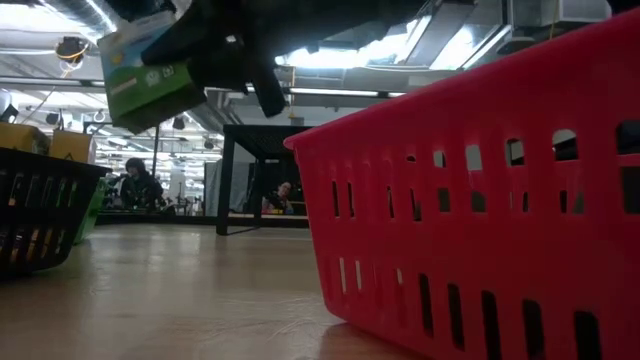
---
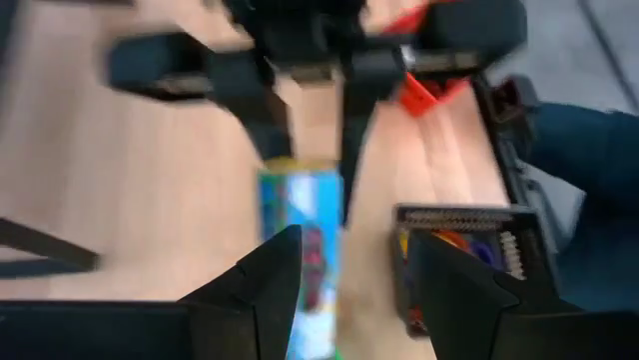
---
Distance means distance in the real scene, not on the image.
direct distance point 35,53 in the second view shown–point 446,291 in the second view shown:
47 cm
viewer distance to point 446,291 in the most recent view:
8 cm
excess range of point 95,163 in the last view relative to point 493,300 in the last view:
26 cm
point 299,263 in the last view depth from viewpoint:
9 cm
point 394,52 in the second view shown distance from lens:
15 cm
